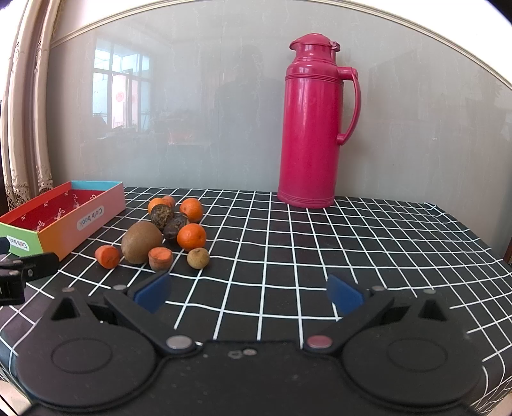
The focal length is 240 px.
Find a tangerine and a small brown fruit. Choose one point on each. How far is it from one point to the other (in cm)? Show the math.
Tangerine: pixel (191, 237), depth ≈ 30.9 cm
Small brown fruit: pixel (198, 257), depth ≈ 28.0 cm
Gap across the image ≈ 2.7 cm
Depth gap = 30.9 − 28.0 = 2.9 cm
Total distance = √(gap across the image² + depth gap²) = √(2.7² + 2.9²) = 4.0 cm
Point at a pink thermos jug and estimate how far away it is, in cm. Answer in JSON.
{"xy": [313, 138], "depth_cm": 45.2}
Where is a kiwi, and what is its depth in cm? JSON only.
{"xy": [143, 236], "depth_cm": 27.9}
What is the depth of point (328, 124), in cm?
43.8
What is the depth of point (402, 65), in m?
0.450
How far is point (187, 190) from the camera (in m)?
0.580
